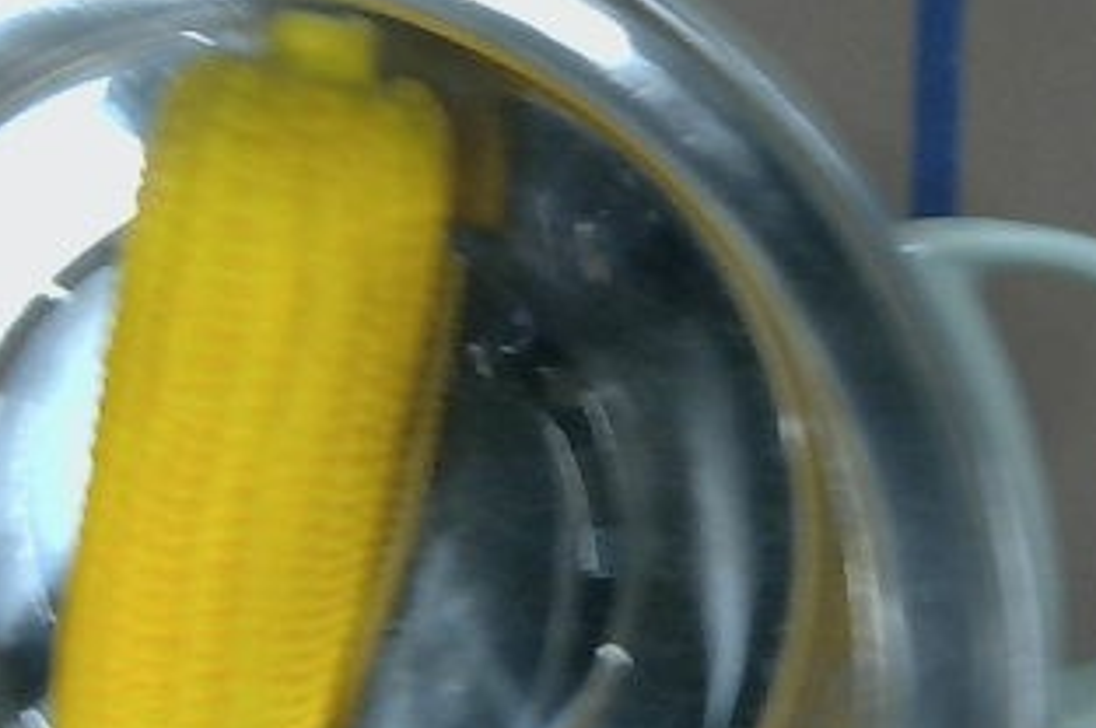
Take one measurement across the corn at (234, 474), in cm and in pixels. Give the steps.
Actual size ≈ 5.4 cm
Edge pixels: (96, 451), (410, 505)
Size in pixels = √((410 − 96)² + (505 − 451)²) = 319 px
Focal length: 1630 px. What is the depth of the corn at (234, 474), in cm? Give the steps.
Depth = focal length × actual size / size in pixels = 1630 × 5.4 / 319 = 27.6 cm
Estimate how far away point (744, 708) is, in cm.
27.6
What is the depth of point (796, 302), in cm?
21.0
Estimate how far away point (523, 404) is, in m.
0.302
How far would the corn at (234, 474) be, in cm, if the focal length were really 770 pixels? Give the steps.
Depth = focal length × actual size / size in pixels = 770 × 5.4 / 319 = 13.0 cm
